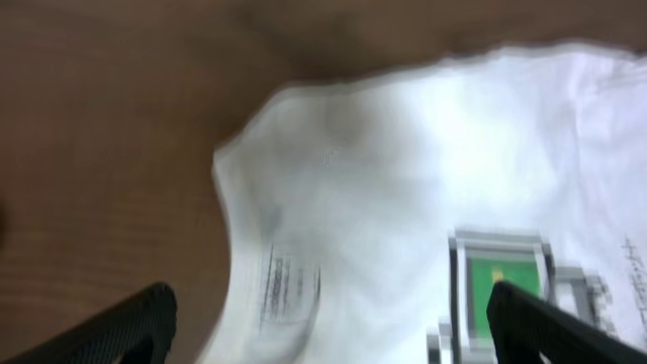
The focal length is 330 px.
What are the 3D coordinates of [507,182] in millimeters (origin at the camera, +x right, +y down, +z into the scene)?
(155, 0, 278)

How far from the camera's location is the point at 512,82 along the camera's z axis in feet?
1.00

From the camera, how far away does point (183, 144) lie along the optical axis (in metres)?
0.26

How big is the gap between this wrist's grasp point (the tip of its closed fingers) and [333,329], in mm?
156

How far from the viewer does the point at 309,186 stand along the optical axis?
0.26 meters

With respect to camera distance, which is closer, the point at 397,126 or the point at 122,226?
the point at 122,226

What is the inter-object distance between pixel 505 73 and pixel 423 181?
14.0 centimetres

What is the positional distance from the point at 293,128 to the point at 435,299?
173 mm

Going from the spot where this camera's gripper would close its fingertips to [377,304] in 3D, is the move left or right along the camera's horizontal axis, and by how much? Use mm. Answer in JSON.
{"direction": "right", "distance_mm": 39}

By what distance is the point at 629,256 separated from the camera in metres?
0.27

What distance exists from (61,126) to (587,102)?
1.497 feet

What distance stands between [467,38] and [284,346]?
0.31 m

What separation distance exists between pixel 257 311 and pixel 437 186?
0.17m

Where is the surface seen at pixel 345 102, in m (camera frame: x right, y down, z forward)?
(0.016, -0.068, 0.280)

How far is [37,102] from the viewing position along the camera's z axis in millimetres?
251

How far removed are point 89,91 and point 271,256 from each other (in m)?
0.20

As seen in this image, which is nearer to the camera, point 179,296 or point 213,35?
point 179,296

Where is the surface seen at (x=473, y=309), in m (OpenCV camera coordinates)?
(0.112, 0.097, 0.249)

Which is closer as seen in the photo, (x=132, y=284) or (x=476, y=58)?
(x=132, y=284)

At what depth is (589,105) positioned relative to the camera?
1.011 feet

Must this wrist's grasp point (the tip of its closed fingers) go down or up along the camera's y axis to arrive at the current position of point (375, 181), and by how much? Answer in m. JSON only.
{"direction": "up", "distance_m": 0.034}

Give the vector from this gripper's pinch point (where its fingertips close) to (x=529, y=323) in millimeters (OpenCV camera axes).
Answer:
(48, -1, -20)

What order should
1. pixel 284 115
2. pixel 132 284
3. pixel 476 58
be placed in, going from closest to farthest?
pixel 132 284 < pixel 284 115 < pixel 476 58

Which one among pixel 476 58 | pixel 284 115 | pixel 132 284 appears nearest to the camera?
pixel 132 284

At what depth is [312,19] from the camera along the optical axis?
0.30m

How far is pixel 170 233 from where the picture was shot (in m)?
0.24

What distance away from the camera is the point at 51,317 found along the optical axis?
0.22 metres
